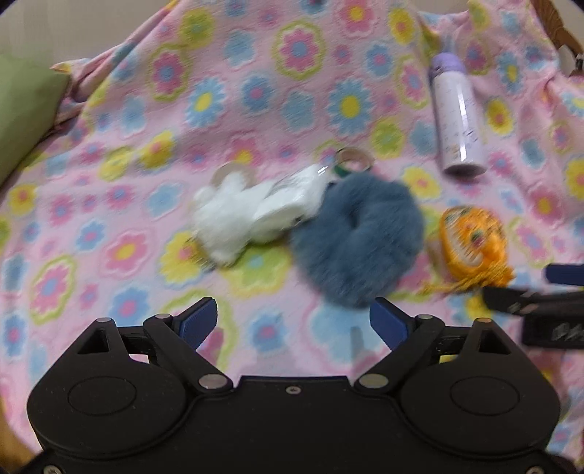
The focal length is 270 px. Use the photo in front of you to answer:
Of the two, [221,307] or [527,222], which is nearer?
[221,307]

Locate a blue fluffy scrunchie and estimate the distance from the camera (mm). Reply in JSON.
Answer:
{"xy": [357, 244], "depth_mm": 180}

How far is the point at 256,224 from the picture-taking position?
221 mm

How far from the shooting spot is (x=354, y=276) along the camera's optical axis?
176 millimetres

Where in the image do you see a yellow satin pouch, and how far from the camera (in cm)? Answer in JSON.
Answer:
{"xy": [470, 248], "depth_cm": 18.3}

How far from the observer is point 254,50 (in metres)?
0.281

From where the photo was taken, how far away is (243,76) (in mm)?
291

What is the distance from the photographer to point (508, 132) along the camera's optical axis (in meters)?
0.298

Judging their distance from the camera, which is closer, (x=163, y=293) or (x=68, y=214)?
(x=163, y=293)

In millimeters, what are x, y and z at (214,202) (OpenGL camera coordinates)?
(-64, 28, -212)

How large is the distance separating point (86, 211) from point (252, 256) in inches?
8.59

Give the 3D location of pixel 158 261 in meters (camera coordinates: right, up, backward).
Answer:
(-0.124, -0.022, -0.226)

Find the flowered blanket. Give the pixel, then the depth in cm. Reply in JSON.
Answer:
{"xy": [255, 91], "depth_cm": 29.7}

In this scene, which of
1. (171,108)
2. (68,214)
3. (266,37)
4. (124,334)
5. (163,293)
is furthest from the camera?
(171,108)

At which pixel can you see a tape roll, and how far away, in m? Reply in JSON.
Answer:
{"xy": [352, 160], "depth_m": 0.329}

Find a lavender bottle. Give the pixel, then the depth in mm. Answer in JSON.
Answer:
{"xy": [457, 120], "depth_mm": 288}

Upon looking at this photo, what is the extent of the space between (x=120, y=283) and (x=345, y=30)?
38.2cm

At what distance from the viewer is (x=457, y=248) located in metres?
0.189

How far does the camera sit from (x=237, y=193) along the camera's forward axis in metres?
0.235

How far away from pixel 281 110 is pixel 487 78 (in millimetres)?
325

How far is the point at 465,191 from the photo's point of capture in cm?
29.8

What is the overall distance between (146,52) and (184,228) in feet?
0.819

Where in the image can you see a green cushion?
(22, 109)
